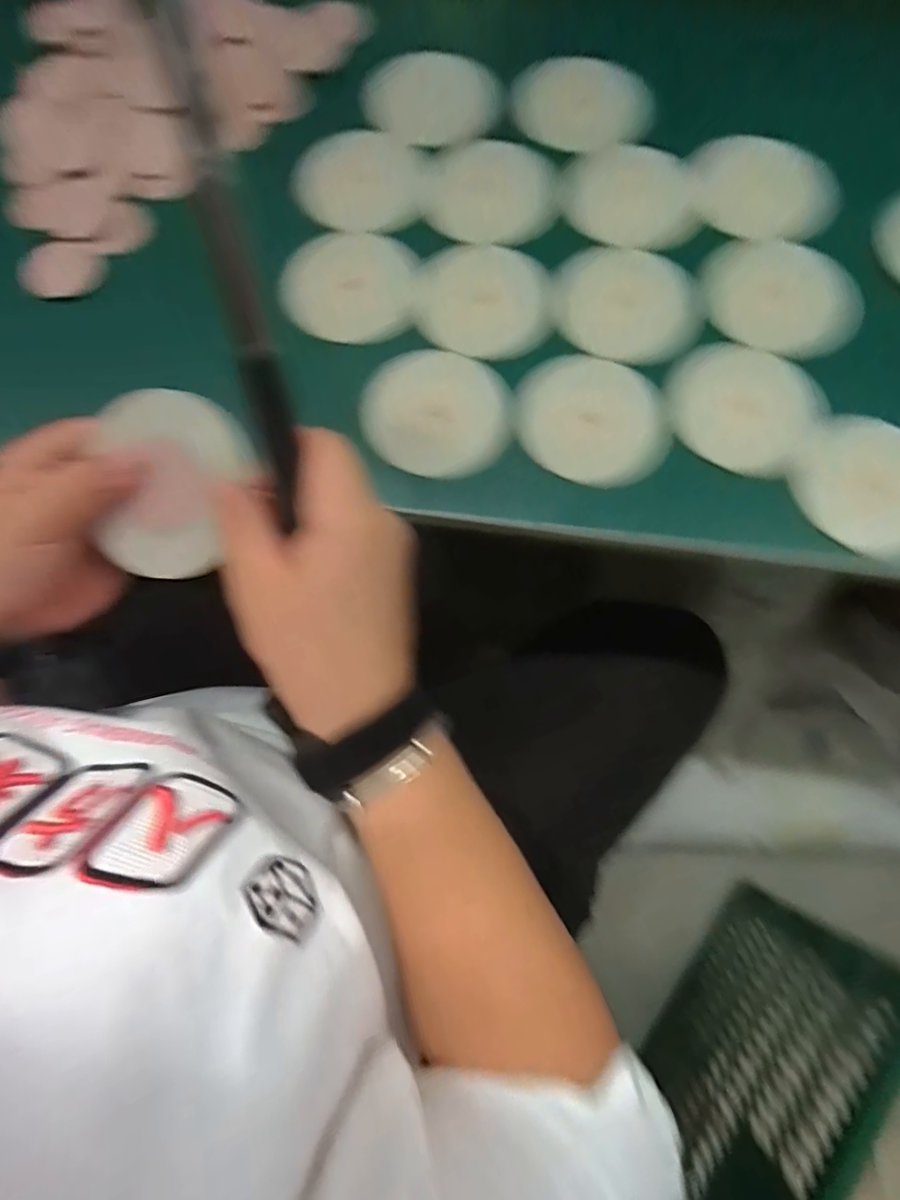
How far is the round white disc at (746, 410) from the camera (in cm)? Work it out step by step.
Edges: (675, 368), (797, 453)
Actual size ≈ 9.4 cm
Size in pixels = √((797 − 675)² + (453 − 368)²) = 149 px
Focal length ≈ 520 px
Depth = focal length × actual size ÷ size in pixels = 520 × 9.4 ÷ 149 = 32.8 cm
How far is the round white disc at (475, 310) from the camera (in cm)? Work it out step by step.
Edges: (417, 303), (550, 303)
Actual size ≈ 9.0 cm
Size in pixels = 550 − 417 = 133 px
Depth = focal length × actual size ÷ size in pixels = 520 × 9.0 ÷ 133 = 35.2 cm
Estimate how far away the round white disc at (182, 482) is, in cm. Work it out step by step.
Edges: (175, 389), (175, 580)
Actual size ≈ 9.1 cm
Size in pixels = 580 − 389 = 191 px
Depth = focal length × actual size ÷ size in pixels = 520 × 9.1 ÷ 191 = 24.8 cm
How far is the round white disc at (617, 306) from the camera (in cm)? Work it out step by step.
Edges: (554, 309), (698, 309)
Actual size ≈ 9.8 cm
Size in pixels = 698 − 554 = 144 px
Depth = focal length × actual size ÷ size in pixels = 520 × 9.8 ÷ 144 = 35.4 cm
